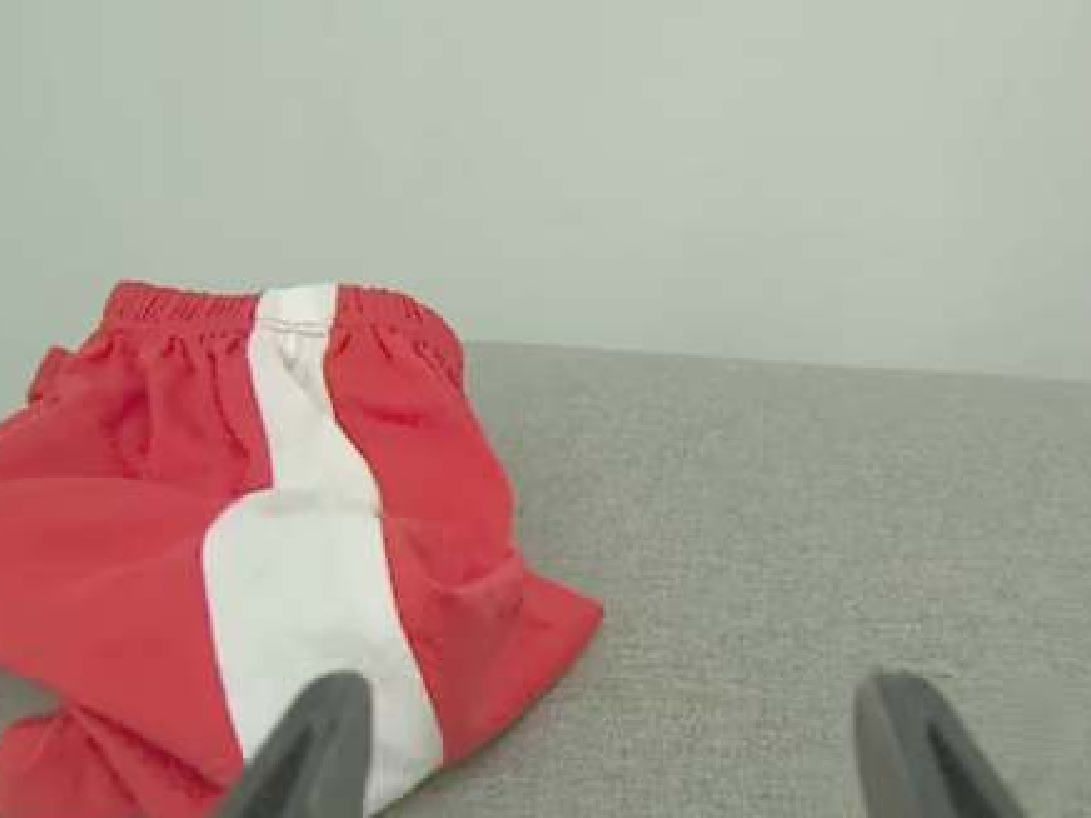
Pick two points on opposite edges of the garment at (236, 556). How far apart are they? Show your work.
Physical size ≈ 13.4 cm
Edge pixels: (14, 676), (479, 425)
Size in pixels = √((479 - 14)² + (676 - 425)²) = 528 px
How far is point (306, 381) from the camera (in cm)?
33.9
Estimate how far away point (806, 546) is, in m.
0.339
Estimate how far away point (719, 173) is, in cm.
60.8
